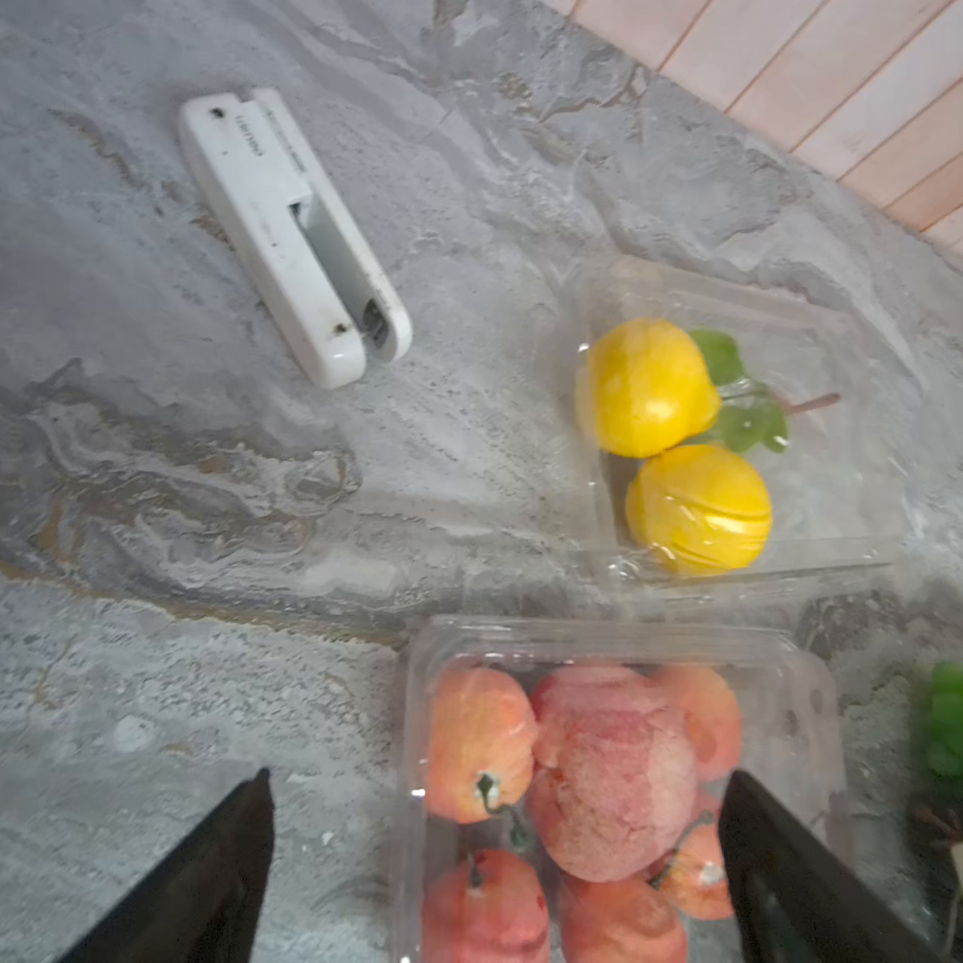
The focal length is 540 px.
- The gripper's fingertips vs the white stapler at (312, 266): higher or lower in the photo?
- lower
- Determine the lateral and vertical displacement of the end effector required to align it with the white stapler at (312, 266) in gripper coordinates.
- left by 2.6 inches; up by 2.7 inches
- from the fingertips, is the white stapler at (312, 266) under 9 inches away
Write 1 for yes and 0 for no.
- 1
